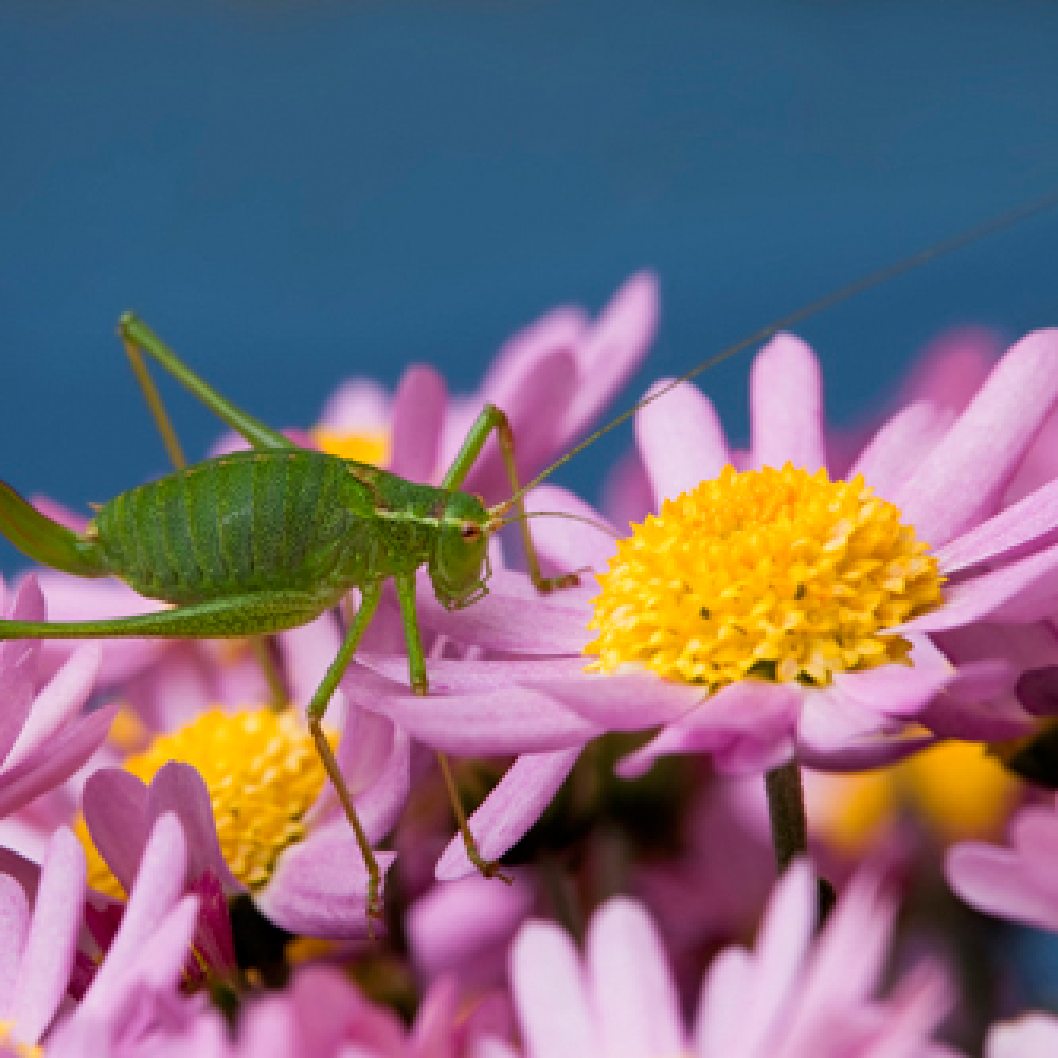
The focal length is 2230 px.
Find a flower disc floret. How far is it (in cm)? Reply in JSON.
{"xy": [764, 583], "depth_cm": 8.5}
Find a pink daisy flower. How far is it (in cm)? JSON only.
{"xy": [735, 986], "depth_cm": 6.9}
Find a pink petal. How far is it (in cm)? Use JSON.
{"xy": [474, 716], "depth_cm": 7.8}
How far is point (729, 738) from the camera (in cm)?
7.6
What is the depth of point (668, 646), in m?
0.087
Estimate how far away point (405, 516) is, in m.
0.103
